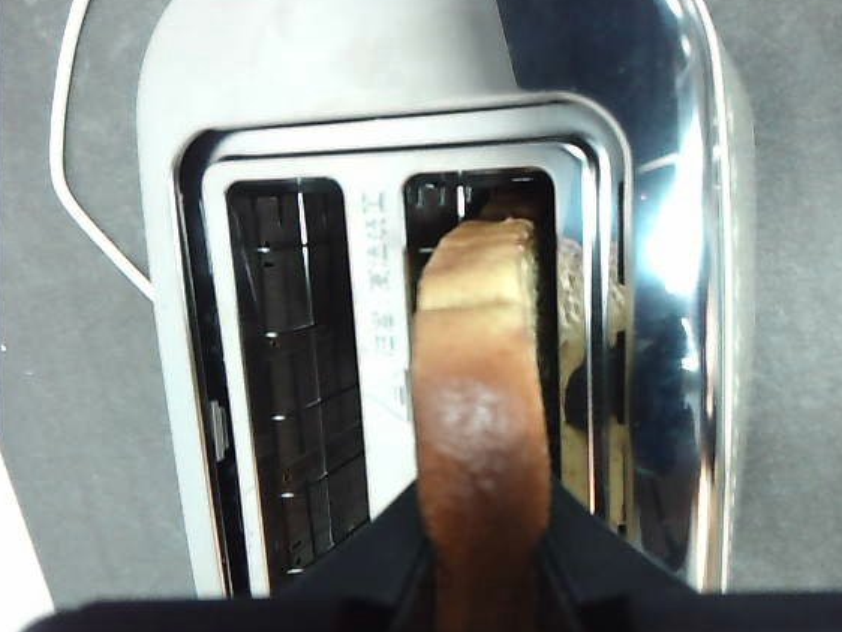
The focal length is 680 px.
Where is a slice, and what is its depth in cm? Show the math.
Position in the image: (477, 414)
Edge pixels: (417, 456), (548, 449)
Apparent span = sqrt((548 - 417)^2 + (456 - 449)^2) = 131 px
True span ≈ 1.7 cm
Distance = focal length * true span / apparent span = 680 * 1.7 / 131 = 8.8 cm
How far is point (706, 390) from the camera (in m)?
0.139
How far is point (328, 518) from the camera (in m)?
0.226
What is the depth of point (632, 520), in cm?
14.7
